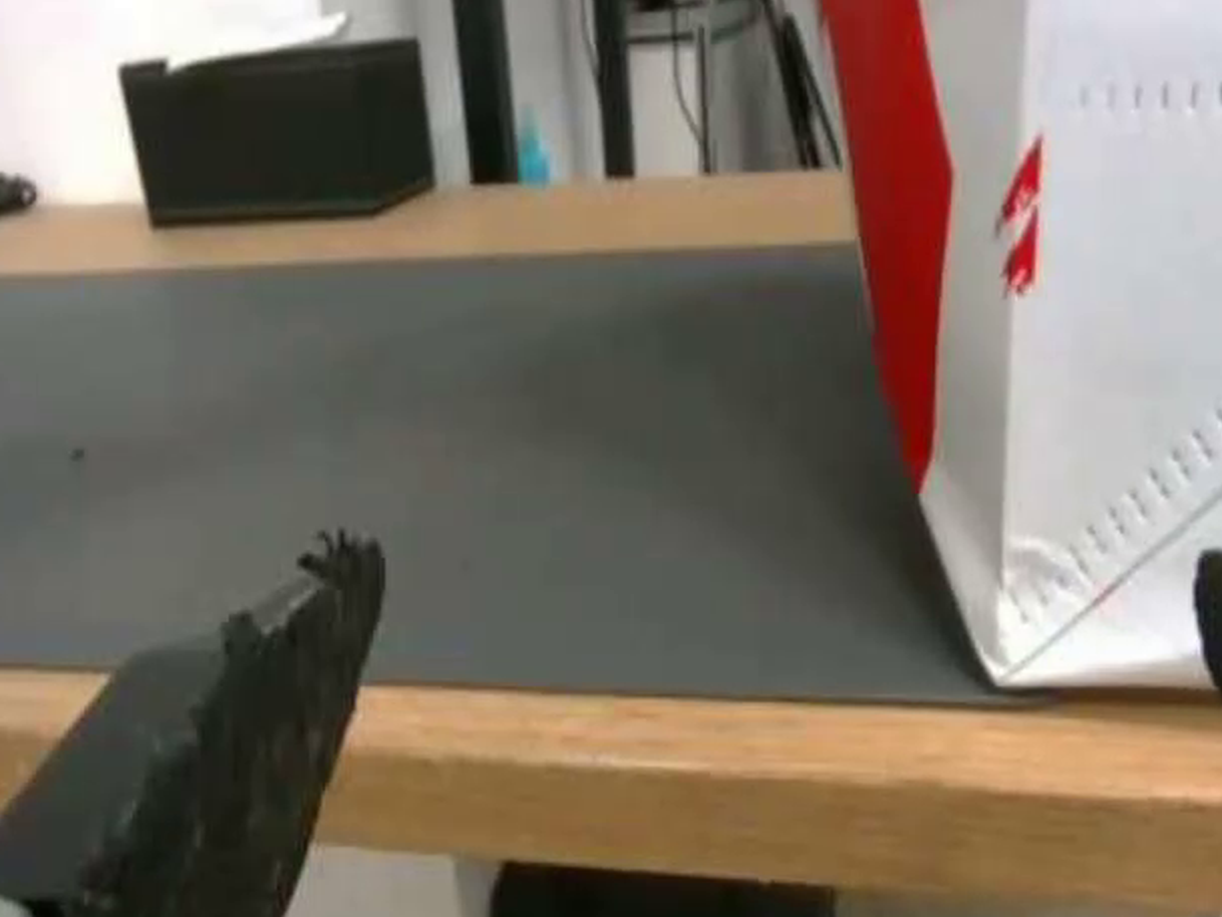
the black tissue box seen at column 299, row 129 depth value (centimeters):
75
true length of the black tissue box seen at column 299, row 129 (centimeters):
23
